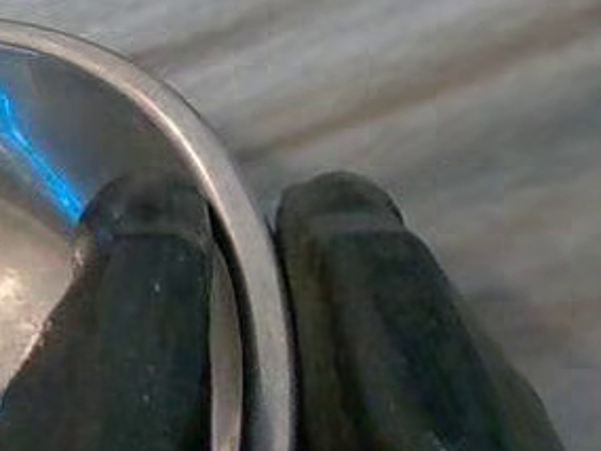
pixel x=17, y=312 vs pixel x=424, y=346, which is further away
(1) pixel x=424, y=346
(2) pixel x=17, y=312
(2) pixel x=17, y=312
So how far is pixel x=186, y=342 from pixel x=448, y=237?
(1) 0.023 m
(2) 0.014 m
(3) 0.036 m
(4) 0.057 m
(4) 0.057 m
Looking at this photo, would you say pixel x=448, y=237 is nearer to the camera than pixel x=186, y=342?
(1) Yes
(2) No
(2) No
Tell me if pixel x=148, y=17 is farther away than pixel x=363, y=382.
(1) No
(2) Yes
(2) Yes
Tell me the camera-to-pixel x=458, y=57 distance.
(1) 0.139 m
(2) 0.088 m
(1) 0.139 m
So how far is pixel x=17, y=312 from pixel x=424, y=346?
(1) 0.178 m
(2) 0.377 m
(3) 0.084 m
(3) 0.084 m
